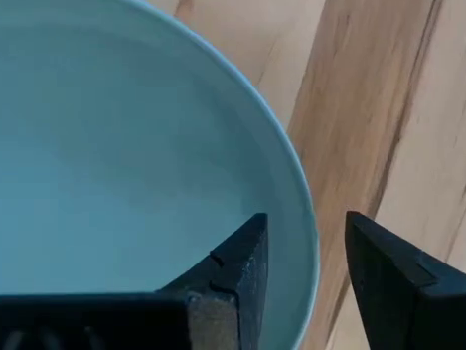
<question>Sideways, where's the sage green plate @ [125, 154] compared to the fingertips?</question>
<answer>69 millimetres to the left</answer>
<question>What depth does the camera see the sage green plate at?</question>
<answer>~124 millimetres</answer>
